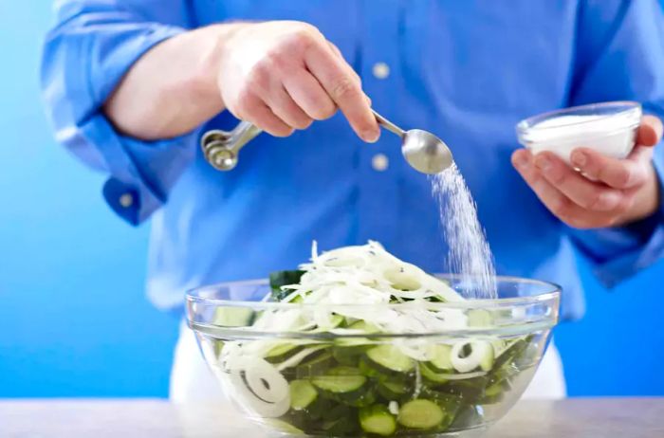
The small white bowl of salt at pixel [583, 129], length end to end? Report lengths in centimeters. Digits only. 10.4
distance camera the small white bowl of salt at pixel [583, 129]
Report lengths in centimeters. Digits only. 119.0
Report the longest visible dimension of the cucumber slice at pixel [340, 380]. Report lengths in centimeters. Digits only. 3.1
